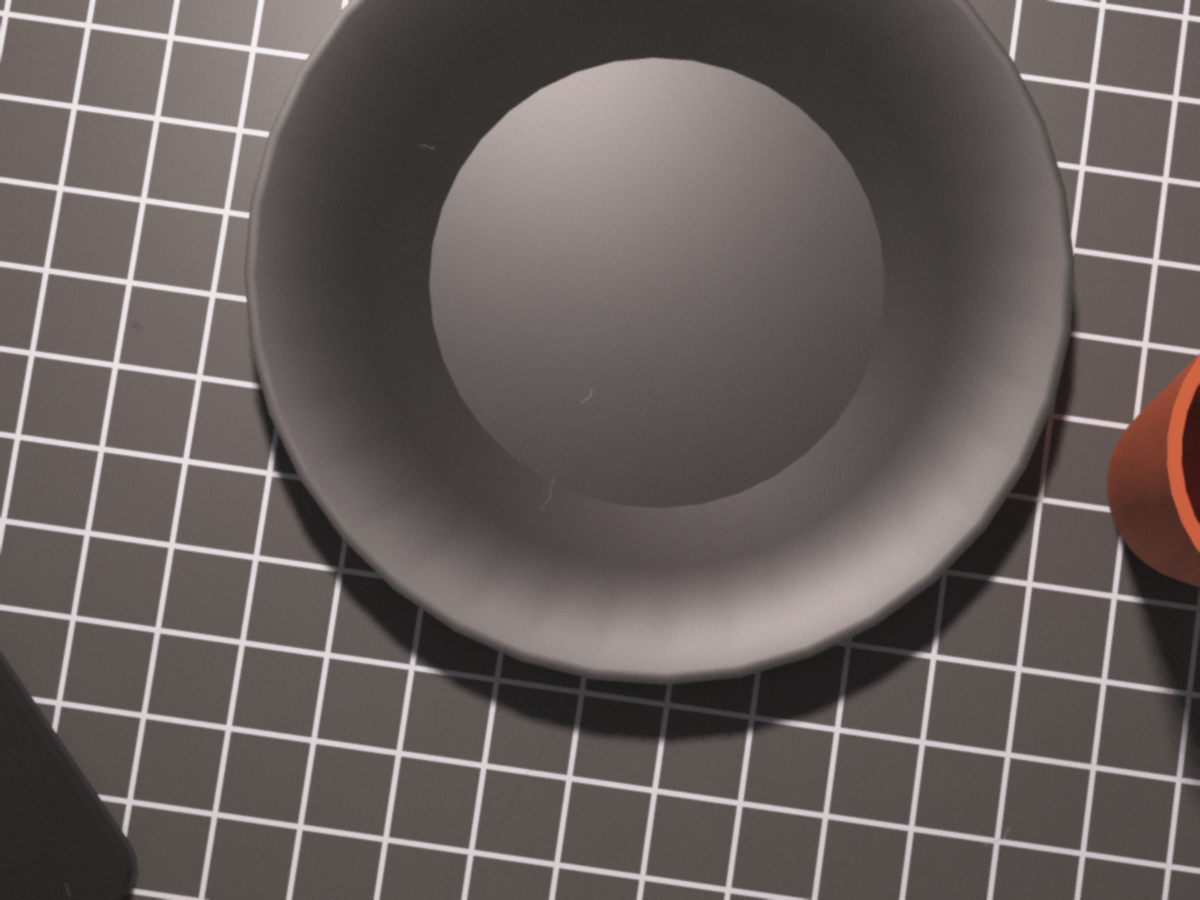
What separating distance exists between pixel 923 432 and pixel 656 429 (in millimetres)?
66

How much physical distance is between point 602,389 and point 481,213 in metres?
0.054

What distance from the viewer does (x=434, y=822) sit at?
0.502m

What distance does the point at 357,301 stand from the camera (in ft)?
1.646

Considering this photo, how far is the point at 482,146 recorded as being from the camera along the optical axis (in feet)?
1.682

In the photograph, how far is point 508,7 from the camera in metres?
0.507

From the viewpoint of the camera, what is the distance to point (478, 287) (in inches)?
20.06

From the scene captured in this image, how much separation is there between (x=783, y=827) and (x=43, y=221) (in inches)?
9.52

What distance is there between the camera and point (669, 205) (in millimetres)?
511

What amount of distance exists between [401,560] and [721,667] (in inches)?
3.18

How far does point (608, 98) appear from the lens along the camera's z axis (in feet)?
1.686

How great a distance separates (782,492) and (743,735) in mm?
61

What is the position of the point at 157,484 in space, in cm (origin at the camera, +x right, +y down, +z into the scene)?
(-11.2, 0.9, 50.9)

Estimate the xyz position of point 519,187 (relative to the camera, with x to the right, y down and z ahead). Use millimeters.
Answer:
(-20, -67, 512)

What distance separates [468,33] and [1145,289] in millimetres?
183

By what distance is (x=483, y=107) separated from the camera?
0.512m

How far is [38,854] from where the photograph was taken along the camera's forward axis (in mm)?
493

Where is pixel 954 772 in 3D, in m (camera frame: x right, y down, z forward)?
(0.088, 0.080, 0.503)
